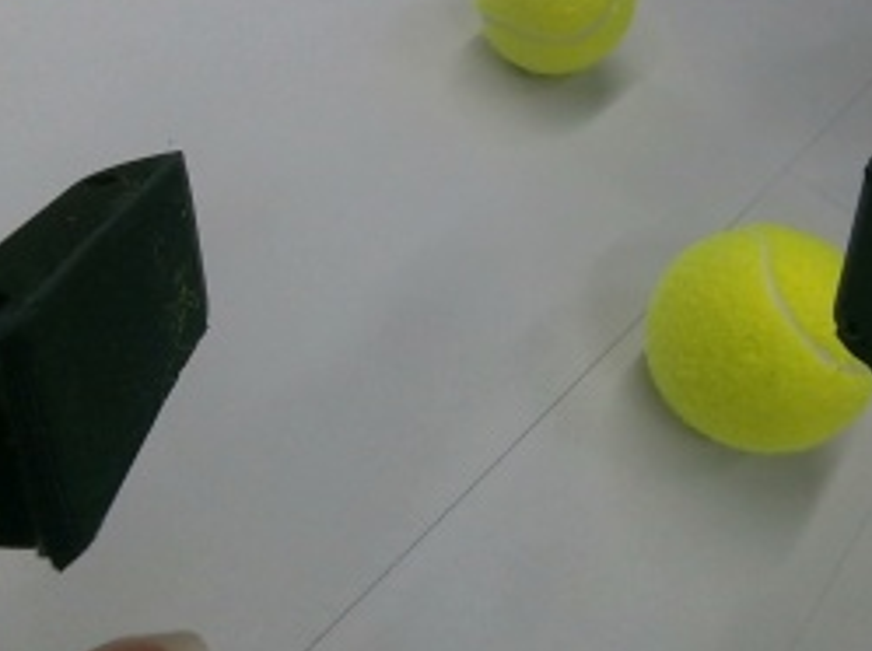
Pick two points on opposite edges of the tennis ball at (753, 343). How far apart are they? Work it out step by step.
Real size ≈ 6.1 cm
Endpoints: (724, 231), (781, 448)
Size in the image = √((781 - 724)² + (448 - 231)²) = 224 px
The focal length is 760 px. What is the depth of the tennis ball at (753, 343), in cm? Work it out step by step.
Distance from the camera = focal length · real size / size in the image = 760 · 6.1 / 224 = 20.7 cm
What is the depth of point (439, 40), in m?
0.339
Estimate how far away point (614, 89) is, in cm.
33.8
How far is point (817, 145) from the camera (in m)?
0.336
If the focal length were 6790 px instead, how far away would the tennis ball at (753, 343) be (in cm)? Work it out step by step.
Distance from the camera = focal length · real size / size in the image = 6790 · 6.1 / 224 = 184.9 cm
